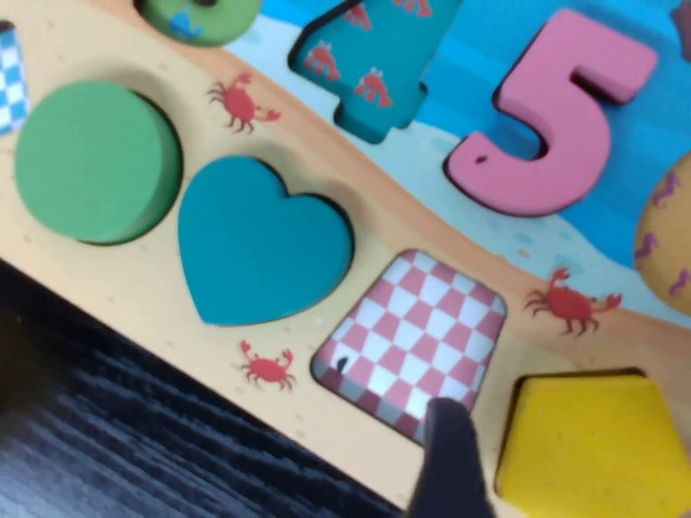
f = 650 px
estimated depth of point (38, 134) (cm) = 13.9
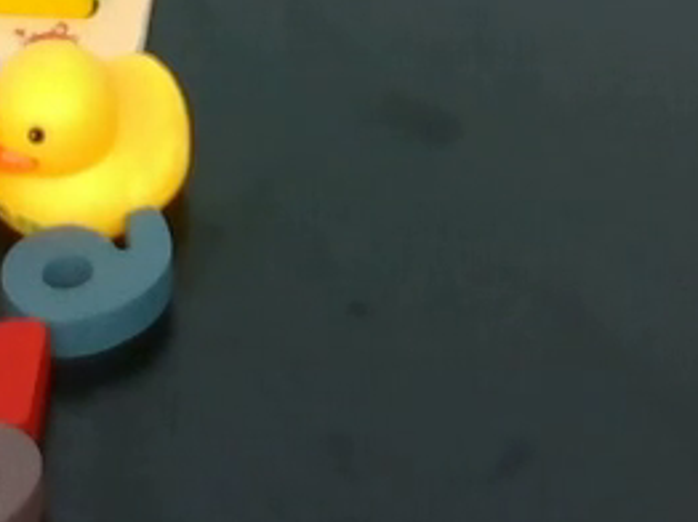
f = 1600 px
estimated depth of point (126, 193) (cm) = 34.9
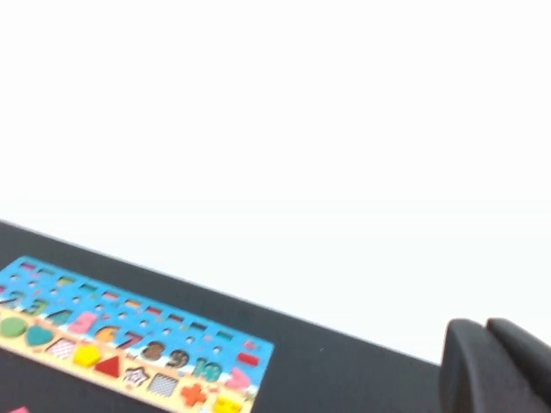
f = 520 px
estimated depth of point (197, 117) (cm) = 78.9
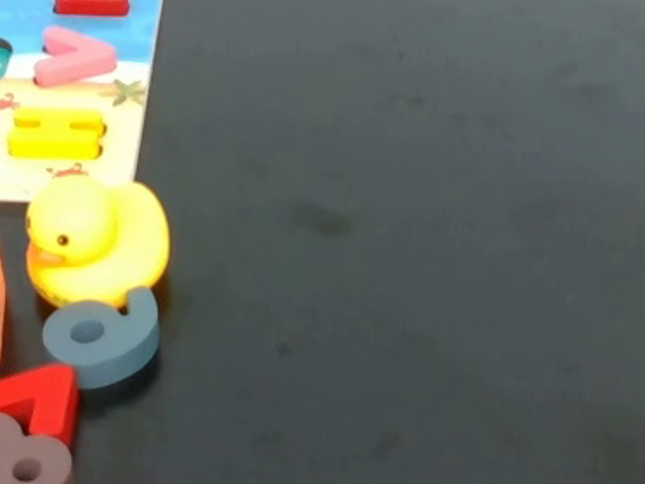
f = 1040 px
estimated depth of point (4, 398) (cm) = 30.2
